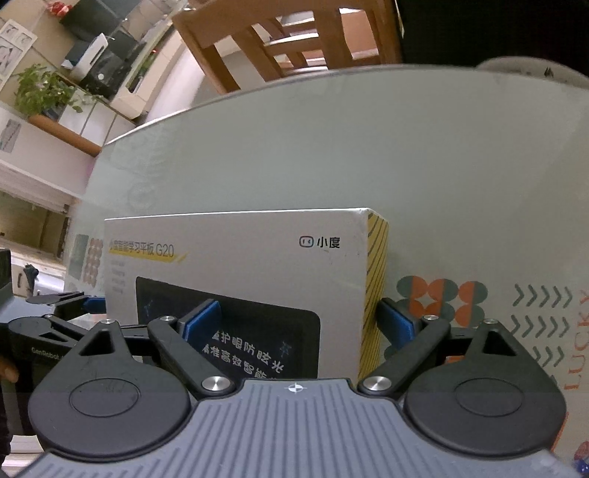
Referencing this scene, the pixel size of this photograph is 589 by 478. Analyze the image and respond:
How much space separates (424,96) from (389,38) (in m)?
0.16

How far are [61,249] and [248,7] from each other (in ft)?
11.64

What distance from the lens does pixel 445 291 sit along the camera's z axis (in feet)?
0.64

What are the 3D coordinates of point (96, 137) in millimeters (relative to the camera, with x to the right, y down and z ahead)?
(-1709, -863, 1793)

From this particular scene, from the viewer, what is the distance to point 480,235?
0.624 ft

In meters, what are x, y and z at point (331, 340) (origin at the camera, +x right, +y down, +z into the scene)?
(0.016, 0.044, 0.112)

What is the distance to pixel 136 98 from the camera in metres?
1.93

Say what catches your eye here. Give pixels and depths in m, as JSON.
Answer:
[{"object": "round table", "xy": [368, 147], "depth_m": 0.253}]

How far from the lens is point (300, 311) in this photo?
0.387ft

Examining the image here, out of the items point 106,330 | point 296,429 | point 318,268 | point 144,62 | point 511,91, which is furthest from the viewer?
point 144,62

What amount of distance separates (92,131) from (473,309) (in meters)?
2.62

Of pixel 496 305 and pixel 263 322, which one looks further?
pixel 496 305

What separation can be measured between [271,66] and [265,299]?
510mm

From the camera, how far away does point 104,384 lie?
47mm

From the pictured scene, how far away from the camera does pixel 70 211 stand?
256.7 cm

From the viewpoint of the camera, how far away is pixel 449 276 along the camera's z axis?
0.640 feet

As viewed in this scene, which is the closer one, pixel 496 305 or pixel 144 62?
pixel 496 305

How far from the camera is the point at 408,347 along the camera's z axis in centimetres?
7.2
